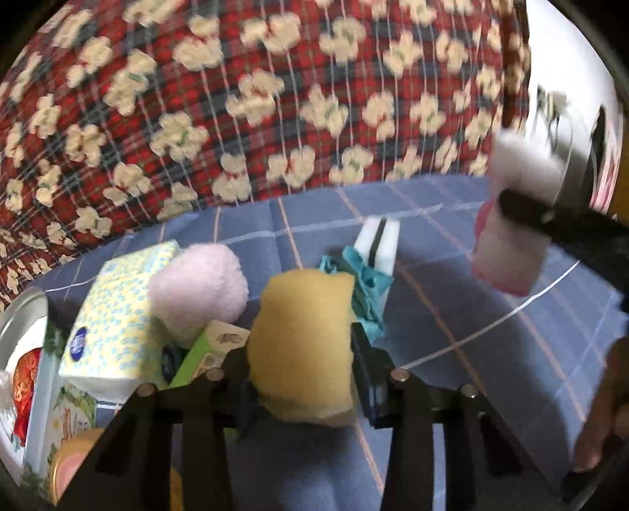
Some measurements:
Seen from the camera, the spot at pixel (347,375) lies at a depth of 84 mm.
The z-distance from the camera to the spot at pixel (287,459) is 106 mm.
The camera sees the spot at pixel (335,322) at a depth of 100 mm.
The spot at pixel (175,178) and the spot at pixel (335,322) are 306 mm apart.
